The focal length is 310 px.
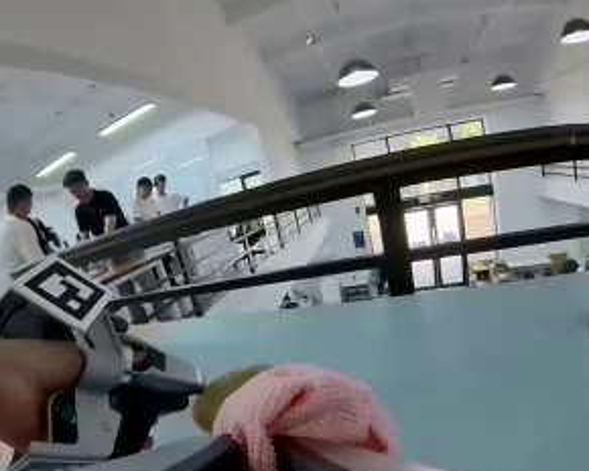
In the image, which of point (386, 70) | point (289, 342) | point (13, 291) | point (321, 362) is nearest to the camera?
point (13, 291)

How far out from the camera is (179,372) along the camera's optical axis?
0.767 ft

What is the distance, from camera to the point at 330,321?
1.848ft

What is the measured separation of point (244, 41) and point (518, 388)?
595.7 centimetres

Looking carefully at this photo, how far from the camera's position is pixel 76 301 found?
18.7cm

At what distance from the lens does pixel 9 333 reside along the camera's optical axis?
0.163m

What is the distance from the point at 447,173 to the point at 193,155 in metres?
5.759

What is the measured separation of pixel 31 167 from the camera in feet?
17.810

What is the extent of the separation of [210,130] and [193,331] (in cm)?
559.0

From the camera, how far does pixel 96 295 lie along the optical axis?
20.7 cm

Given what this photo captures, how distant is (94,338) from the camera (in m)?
0.176

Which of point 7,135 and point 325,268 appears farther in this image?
point 7,135

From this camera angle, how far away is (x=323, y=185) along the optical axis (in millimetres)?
728

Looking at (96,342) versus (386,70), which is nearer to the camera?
(96,342)

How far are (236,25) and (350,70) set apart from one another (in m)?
2.005

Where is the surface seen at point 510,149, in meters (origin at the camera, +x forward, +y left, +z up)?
(0.617, -0.471, 0.198)

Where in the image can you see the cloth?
(301, 417)

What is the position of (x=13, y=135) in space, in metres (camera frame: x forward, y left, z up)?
(4.547, 5.347, 2.203)
